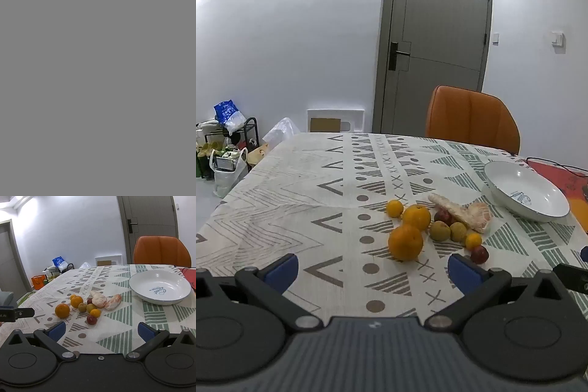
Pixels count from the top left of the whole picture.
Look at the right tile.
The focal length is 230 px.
relative depth the rack at (224,144) wrt the point at (523,239):
1.176m
depth to the orange chair at (471,118):
0.906m
closer: the empty white plate at (526,190) or the point at (330,214):
The point at (330,214)
the point at (427,75) depth from viewpoint:
1.597m
camera range to the point at (498,35):
1.288m
the point at (240,170) range from camera:
1.411m
the empty white plate at (526,190) to the orange chair at (471,118) straight line:
0.561m
depth of the point at (437,135):
0.812m
